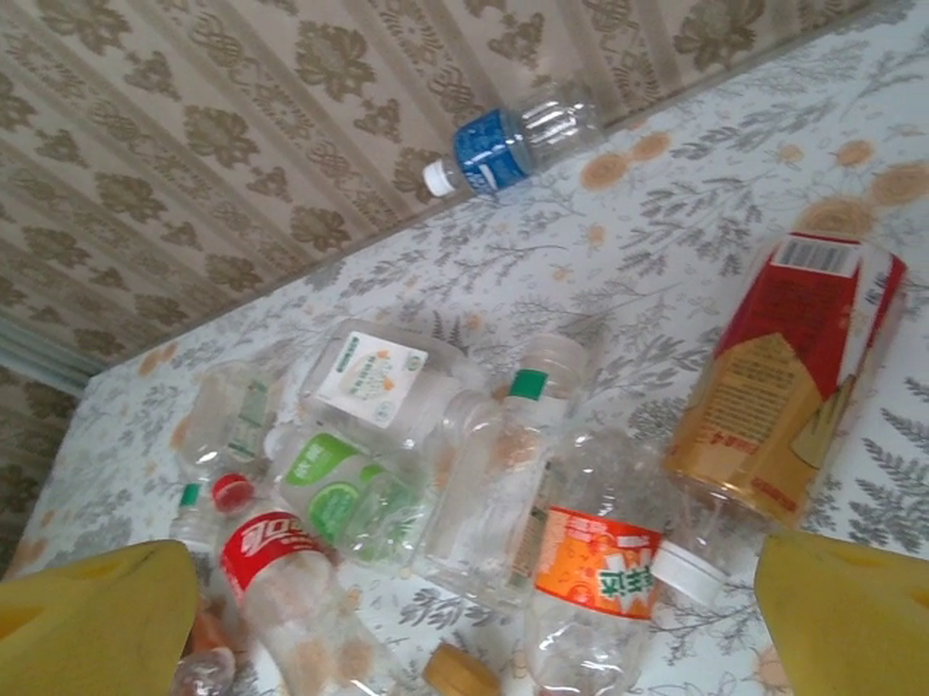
If the robot must leave behind whichever item appears nearer the bottom of the photo, which of the orange-labelled bottle near x=610, y=573 or the white-labelled bottle near x=381, y=380 does it take?
The white-labelled bottle
If the robot turned its wrist camera as little as possible so that the orange-labelled bottle near x=610, y=573 just slipped out of view, would it turn right or left?
Left
To shift the view from the orange-labelled bottle near x=610, y=573 toward the white-labelled bottle near x=381, y=380, should the camera pan right or left?
Left
To move the view from the red-labelled bottle near x=276, y=558 over to the green-capped bottle near x=502, y=464, should the camera pan left or right?
Right
Would moving the gripper leftward in the image take it from the red-and-gold bottle near x=791, y=377 toward the blue-labelled bottle near x=508, y=141?
Yes
Would a rightward swipe starting at the red-and-gold bottle near x=791, y=377, as seen by the camera, head toward the red-labelled bottle near x=276, y=558?
No
